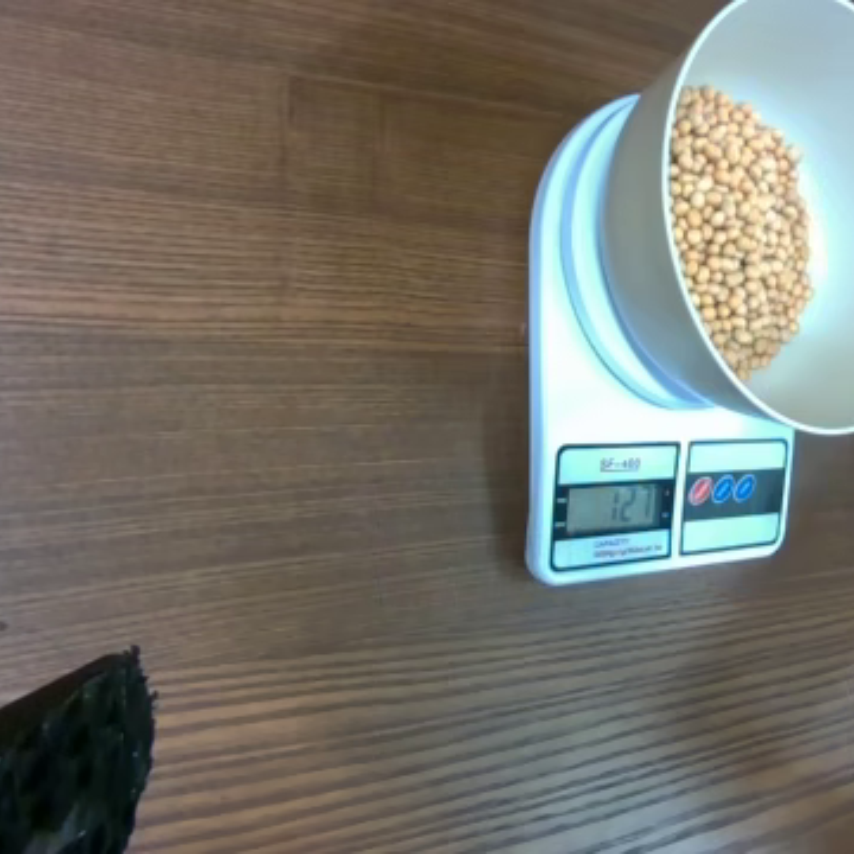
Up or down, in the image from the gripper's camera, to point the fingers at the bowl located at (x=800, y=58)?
up
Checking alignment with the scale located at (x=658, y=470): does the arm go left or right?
right
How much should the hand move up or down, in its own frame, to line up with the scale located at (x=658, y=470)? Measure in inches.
4 inches down
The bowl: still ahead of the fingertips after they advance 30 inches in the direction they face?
no
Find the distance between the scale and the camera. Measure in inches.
14 inches
